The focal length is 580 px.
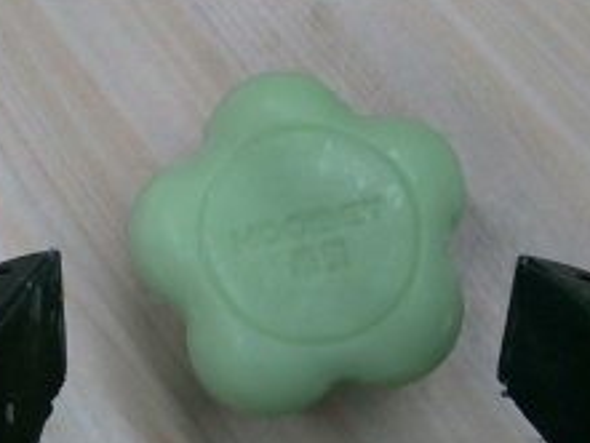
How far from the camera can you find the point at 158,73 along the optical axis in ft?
0.46

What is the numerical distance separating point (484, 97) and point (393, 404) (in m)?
0.08

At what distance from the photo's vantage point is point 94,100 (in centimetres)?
13.8

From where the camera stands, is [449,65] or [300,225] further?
[449,65]

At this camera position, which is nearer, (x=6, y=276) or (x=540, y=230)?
(x=6, y=276)

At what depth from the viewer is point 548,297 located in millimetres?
88

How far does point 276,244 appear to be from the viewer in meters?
0.10

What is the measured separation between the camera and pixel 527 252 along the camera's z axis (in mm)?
145

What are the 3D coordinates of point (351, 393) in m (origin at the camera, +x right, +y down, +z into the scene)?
(0.013, 0.040, 0.135)

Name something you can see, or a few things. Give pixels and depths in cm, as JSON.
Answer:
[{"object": "green flower-shaped soap", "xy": [303, 244], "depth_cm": 10.3}]

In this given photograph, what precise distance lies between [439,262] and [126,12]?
0.318ft

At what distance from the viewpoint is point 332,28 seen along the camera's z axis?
148 mm

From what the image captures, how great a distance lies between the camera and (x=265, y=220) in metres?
0.10

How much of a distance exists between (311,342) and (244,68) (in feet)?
0.24

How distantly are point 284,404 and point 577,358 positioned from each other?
4.7cm

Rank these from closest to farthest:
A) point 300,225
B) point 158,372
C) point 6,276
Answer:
point 6,276 → point 300,225 → point 158,372

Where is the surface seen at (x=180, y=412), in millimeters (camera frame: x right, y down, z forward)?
(-26, 44, 129)

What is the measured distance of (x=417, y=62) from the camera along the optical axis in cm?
14.9
